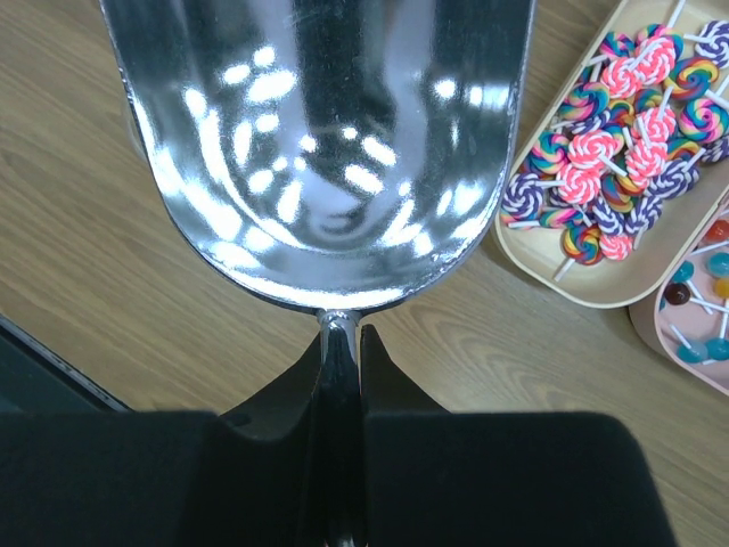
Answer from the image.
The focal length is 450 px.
Q: How far away does the spot at (375, 210) sit from the point where this was shot? Round it.
A: Approximately 4 inches.
Q: Depth estimate for the spot at (492, 237), please. Round it.
A: Depth: 11 inches.
Q: what is distance of the spot at (352, 409) to the camera
Round it.
A: Maybe 3 inches.
Q: depth of the spot at (247, 344)
Round it.
A: Roughly 13 inches from the viewpoint.
Q: quick q: the spot at (165, 71) farther from cam than the spot at (289, 320)? (Y/N)
A: N
Q: Tell me the distance from the viewpoint to the spot at (649, 119). Round it.
A: About 10 inches.
